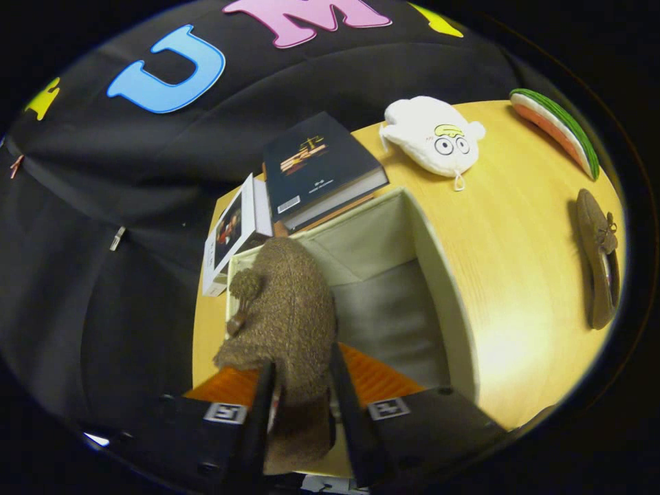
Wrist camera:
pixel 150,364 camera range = 53.7 cm
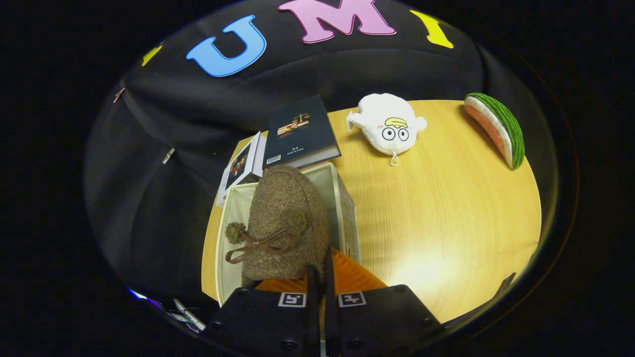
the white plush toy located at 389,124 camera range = 31.3 cm
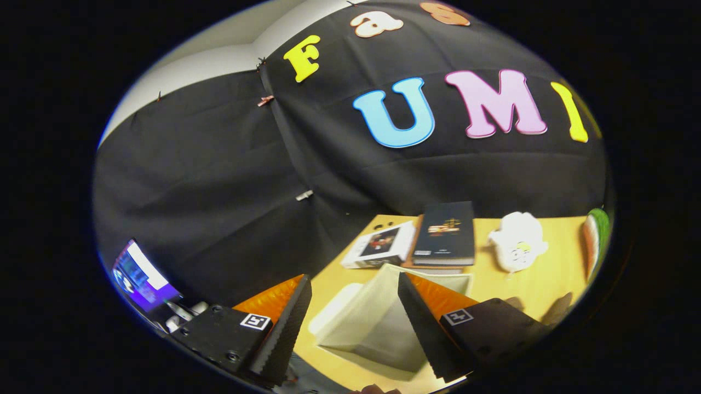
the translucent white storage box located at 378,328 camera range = 33.2 cm
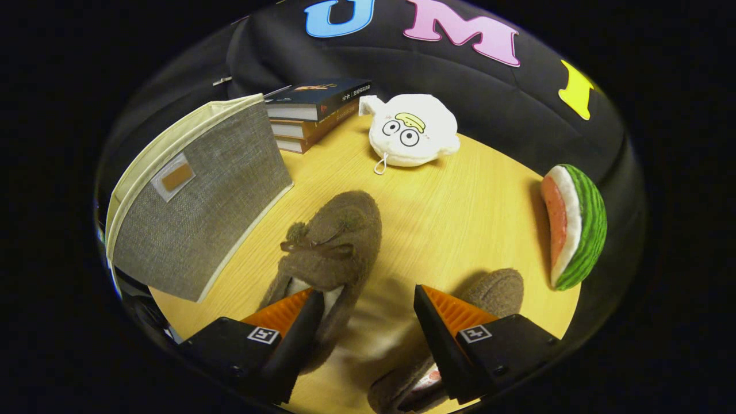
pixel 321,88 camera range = 29.9 cm
